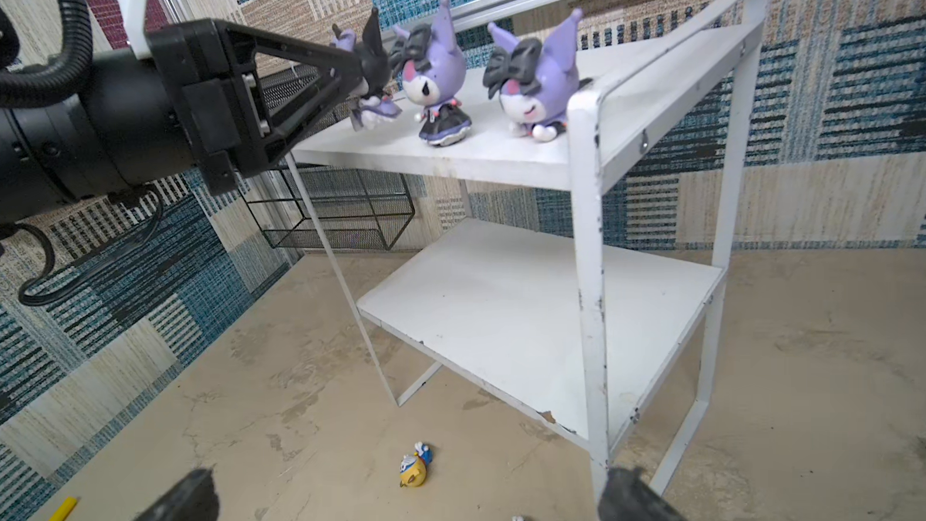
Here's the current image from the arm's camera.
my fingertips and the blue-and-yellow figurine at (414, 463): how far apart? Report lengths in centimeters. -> Approximately 36.2 centimetres.
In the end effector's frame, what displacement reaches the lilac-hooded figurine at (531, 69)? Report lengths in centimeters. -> Looks like 5.3 centimetres right, 8.3 centimetres up and 12.0 centimetres forward.
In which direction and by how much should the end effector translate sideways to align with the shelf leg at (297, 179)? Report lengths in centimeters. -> 10.0 centimetres left, more or less.
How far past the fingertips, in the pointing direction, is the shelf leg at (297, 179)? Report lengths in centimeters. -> 30.3 centimetres in the pointing direction.
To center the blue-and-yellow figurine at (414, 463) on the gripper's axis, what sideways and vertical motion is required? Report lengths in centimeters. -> To center the blue-and-yellow figurine at (414, 463) on the tool axis, the gripper moves 0.8 centimetres right and 27.7 centimetres down.
